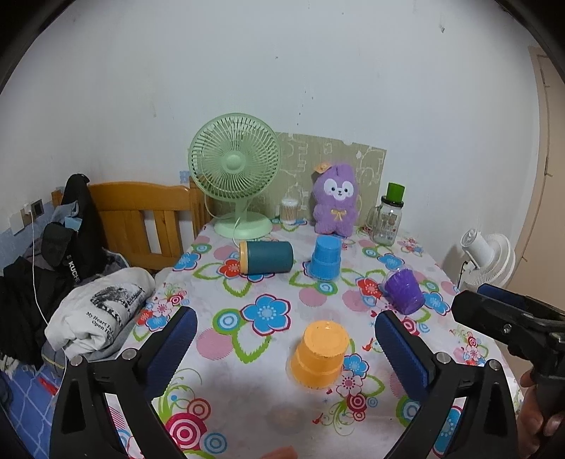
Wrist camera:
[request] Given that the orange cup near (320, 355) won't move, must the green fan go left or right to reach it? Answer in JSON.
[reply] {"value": "right"}
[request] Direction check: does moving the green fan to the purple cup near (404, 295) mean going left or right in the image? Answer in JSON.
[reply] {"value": "right"}
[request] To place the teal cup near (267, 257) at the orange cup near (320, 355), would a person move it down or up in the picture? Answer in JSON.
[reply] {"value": "down"}
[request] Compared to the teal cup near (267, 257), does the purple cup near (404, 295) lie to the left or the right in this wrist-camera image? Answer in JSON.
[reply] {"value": "right"}
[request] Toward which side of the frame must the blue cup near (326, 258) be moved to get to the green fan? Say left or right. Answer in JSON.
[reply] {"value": "left"}
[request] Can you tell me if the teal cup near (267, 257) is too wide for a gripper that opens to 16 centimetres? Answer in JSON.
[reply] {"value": false}
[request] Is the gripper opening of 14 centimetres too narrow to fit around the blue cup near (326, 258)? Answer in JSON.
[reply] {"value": false}
